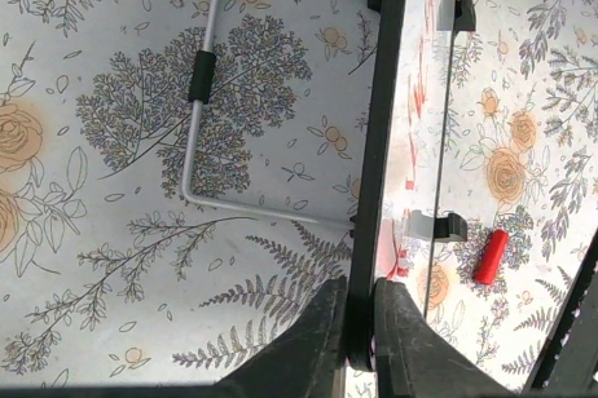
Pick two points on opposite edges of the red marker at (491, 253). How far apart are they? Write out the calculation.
Real size ≈ 4.2 cm
Opposite edges: (482, 284), (500, 228)
Apparent size = √((500 − 482)² + (284 − 228)²) = 59 px
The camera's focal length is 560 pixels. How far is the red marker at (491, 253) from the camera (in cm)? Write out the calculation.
Distance from the camera = focal length × real size / apparent size = 560 × 4.2 / 59 = 39.9 cm
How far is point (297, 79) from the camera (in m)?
0.324
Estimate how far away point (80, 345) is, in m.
0.255
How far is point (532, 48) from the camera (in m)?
0.440
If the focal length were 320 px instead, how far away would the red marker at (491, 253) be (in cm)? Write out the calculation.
Distance from the camera = focal length × real size / apparent size = 320 × 4.2 / 59 = 22.8 cm
